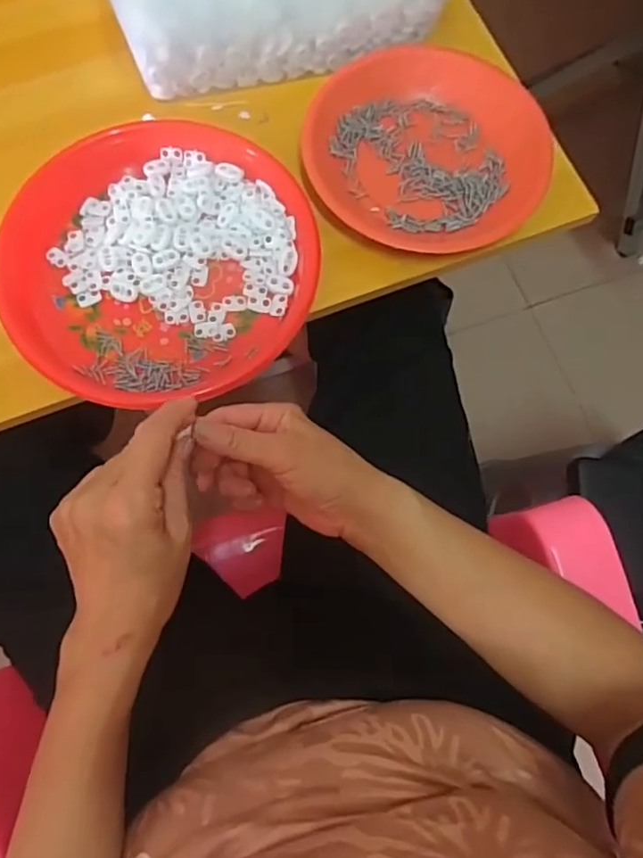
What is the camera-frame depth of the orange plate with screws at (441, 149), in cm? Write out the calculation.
Edge pixels: (300, 149), (553, 149)
Real size across the line of sight ~ 20.7 cm
Apparent size = 553 - 300 = 253 px
Focal length ~ 600 px
Depth = focal length * real size / apparent size = 600 * 20.7 / 253 = 49.1 cm
